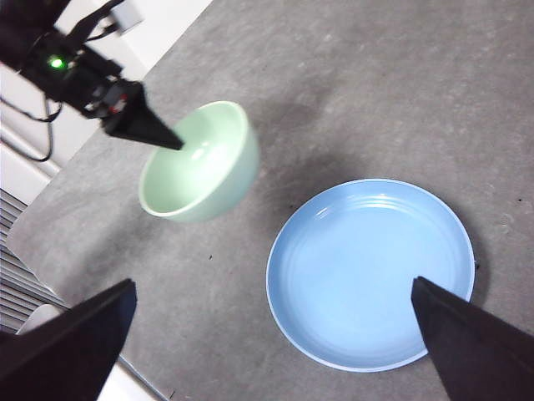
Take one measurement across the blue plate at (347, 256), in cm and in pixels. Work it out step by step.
Physical size ≈ 19.5 cm
Edge pixels: (304, 353), (430, 193)
Apparent size = √((430 - 304)² + (353 - 193)²) = 204 px
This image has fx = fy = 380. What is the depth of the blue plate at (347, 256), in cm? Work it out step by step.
Distance from the camera = focal length × physical size / apparent size = 380 × 19.5 / 204 = 36.3 cm
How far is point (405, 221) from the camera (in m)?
0.39
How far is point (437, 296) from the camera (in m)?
0.10
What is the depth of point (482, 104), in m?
0.44
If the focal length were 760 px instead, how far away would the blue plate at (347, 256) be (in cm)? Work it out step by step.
Distance from the camera = focal length × physical size / apparent size = 760 × 19.5 / 204 = 72.6 cm
